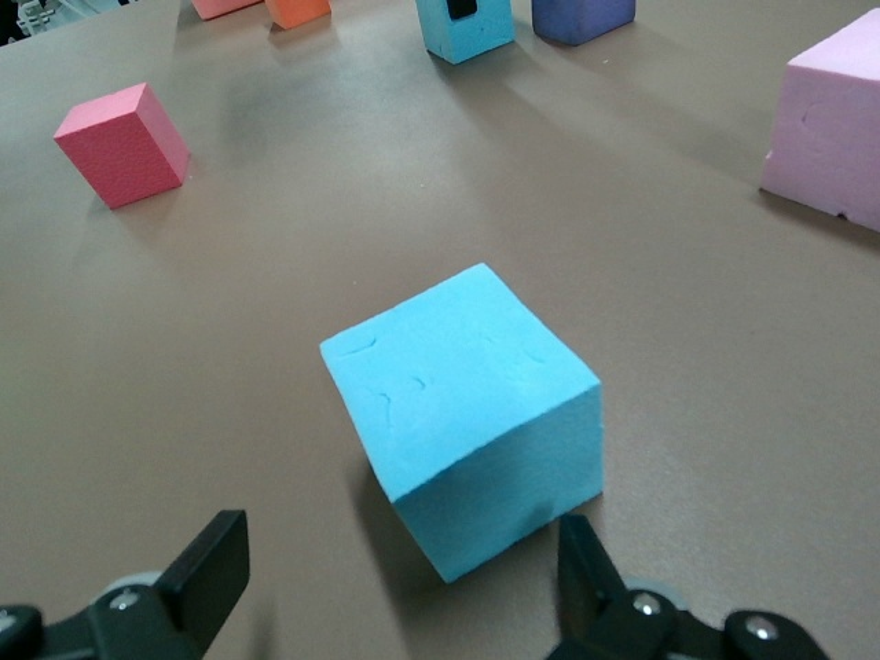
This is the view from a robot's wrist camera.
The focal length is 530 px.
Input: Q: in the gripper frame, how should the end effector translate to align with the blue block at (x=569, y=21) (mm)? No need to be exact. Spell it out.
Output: right by one hundred fourteen millimetres and up by two hundred seventy-four millimetres
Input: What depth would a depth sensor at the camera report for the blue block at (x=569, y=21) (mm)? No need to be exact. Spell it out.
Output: four hundred eighteen millimetres
